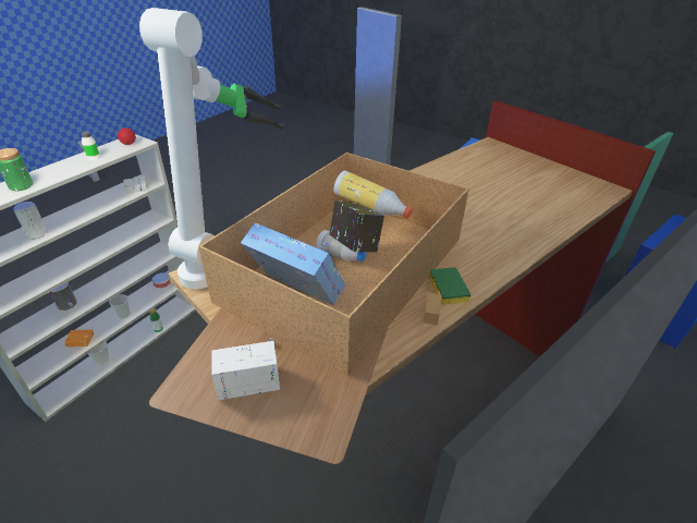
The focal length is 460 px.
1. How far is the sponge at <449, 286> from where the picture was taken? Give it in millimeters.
1162
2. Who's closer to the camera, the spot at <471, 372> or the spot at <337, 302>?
spot at <337, 302>
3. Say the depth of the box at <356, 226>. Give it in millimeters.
1133
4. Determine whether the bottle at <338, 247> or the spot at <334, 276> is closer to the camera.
spot at <334, 276>
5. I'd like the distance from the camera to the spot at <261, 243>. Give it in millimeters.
1067
